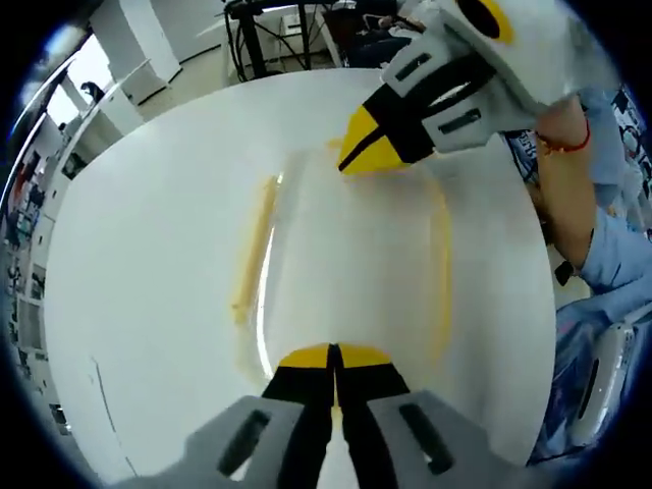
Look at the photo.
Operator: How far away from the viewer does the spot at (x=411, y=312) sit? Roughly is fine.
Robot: 139 mm
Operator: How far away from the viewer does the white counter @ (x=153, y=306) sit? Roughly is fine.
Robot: 148 mm
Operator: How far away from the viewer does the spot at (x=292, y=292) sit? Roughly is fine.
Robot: 148 mm
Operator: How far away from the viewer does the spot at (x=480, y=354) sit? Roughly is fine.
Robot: 122 mm
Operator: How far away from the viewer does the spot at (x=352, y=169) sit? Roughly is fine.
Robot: 143 mm
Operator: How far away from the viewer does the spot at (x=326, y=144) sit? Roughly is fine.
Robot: 192 mm
